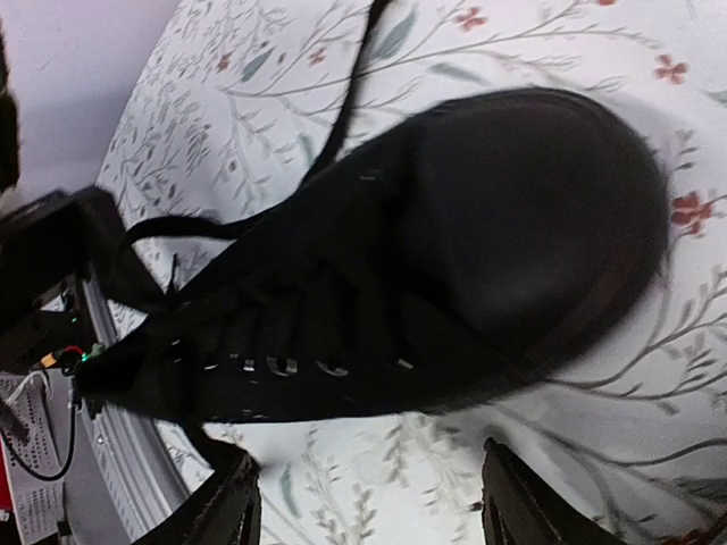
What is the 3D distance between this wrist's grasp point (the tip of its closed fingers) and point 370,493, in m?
0.054

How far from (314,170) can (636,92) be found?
0.135 m

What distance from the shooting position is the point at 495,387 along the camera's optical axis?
0.364 ft

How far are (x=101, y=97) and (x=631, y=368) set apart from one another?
61.5 cm

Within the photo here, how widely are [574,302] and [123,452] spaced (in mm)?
367

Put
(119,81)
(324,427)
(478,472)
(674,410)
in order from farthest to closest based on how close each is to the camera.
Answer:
(119,81)
(324,427)
(478,472)
(674,410)

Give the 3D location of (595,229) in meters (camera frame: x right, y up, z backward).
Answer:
(0.063, 0.011, -0.093)

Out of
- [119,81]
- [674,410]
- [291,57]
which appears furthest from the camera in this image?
[119,81]

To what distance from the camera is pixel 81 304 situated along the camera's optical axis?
0.369m

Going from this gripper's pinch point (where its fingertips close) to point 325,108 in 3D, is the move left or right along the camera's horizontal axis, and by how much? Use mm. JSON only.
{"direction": "left", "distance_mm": 20}

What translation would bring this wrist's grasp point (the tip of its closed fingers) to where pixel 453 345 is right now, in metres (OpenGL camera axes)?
(0.025, 0.030, -0.017)

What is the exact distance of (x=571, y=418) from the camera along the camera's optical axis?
0.099 m

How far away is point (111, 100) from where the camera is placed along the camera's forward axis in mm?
431

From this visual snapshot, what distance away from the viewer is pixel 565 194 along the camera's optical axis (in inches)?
3.83

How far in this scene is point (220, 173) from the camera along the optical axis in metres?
0.221

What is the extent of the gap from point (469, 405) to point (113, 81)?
576 mm

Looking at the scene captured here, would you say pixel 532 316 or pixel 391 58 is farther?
pixel 391 58

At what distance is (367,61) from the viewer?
164 mm

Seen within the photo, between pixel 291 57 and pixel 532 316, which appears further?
pixel 291 57

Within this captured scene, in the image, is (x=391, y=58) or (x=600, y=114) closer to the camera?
(x=600, y=114)

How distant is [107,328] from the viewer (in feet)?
1.056

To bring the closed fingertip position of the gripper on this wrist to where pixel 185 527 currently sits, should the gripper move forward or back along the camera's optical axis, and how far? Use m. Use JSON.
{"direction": "back", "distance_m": 0.037}

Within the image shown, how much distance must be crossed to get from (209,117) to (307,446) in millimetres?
220

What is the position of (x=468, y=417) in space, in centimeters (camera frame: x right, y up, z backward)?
(3.4, -4.8, -11.8)

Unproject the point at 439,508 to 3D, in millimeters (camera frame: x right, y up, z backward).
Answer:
(26, -84, -118)

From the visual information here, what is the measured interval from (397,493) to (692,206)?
140mm

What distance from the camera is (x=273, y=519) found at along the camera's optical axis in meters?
0.163
